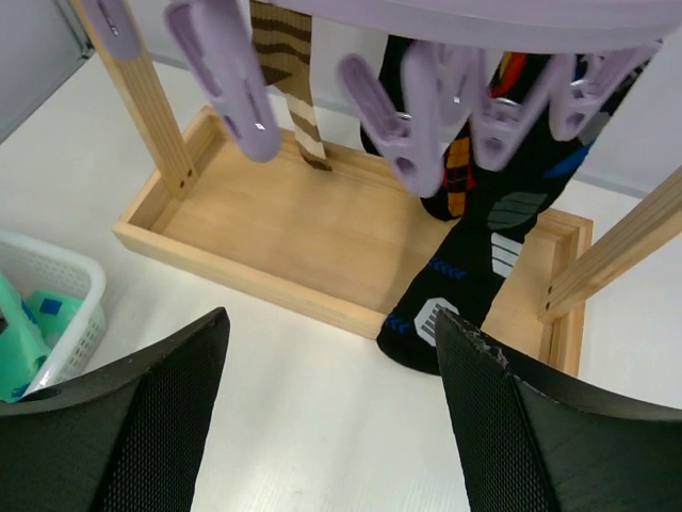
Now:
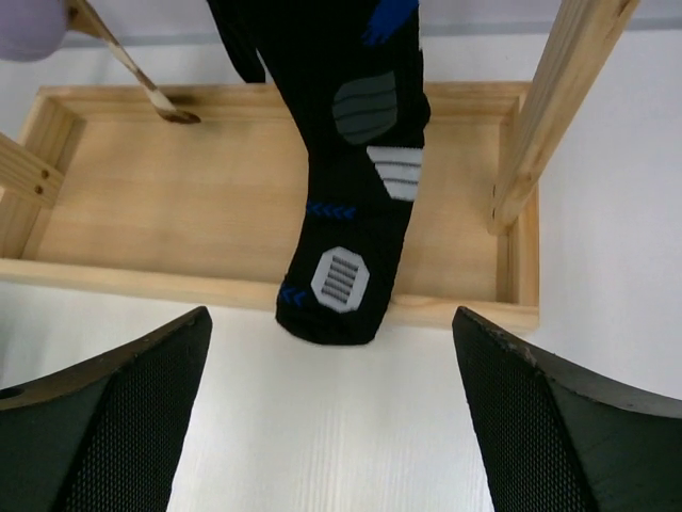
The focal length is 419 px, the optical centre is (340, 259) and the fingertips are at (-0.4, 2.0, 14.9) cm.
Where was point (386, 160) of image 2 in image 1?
[499, 245]
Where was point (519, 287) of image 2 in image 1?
[564, 363]
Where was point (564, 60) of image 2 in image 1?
[657, 222]
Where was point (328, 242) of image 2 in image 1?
[435, 292]
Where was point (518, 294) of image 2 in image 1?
[562, 369]
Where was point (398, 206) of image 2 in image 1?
[495, 279]
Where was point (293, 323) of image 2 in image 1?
[393, 346]
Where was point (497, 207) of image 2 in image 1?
[553, 302]
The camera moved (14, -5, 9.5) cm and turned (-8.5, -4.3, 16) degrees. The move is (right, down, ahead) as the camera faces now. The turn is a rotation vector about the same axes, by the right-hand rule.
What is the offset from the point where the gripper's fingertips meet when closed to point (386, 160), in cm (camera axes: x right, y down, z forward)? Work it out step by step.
Same point in image 1: (499, 245)
Lens distortion: small
Without the rotation = (499, 245) rotated by (8.5, 4.3, -16) degrees = (521, 131)
Disparity in x = 521 - 386 = 135 px
Pixels from centre = 521 - 340 = 181 px
Depth = (focal length * move right - pixels from centre * move ahead) / disparity = (419 * 14 - 181 * 9.5) / 135 = (5866 - 1719.5) / 135 = 4146.5 / 135 = 30.7 cm
Right of the camera = (x - centre x) * depth / focal length = (386 - 340) * 30.7 / 419 = 3.4 cm
Down from the camera = (y - centre y) * depth / focal length = (160 - 259) * 30.7 / 419 = -7.3 cm
Offset = (right, down, depth) - fingertips = (3.4, -7.3, 30.7) - (-0.4, 2.0, 14.9) = (3.8, -9.3, 15.8) cm
If I closed now, would that point be between the fingertips? no
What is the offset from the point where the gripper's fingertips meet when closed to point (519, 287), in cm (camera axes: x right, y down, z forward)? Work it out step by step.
Same point in image 1: (564, 363)
Lens distortion: small
Without the rotation = (564, 363) rotated by (8.5, 4.3, -16) degrees = (614, 231)
Disparity in x = 614 - 519 = 95 px
Pixels from centre = 614 - 340 = 274 px
Depth = (focal length * move right - pixels from centre * move ahead) / disparity = (419 * 14 - 274 * 9.5) / 95 = (5866 - 2603) / 95 = 3263 / 95 = 34.3 cm
Right of the camera = (x - centre x) * depth / focal length = (519 - 340) * 34.3 / 419 = 14.7 cm
Down from the camera = (y - centre y) * depth / focal length = (287 - 259) * 34.3 / 419 = 2.3 cm
Offset = (right, down, depth) - fingertips = (14.7, 2.3, 34.3) - (-0.4, 2.0, 14.9) = (15.1, 0.3, 19.4) cm
If I closed now, would that point be between the fingertips? no
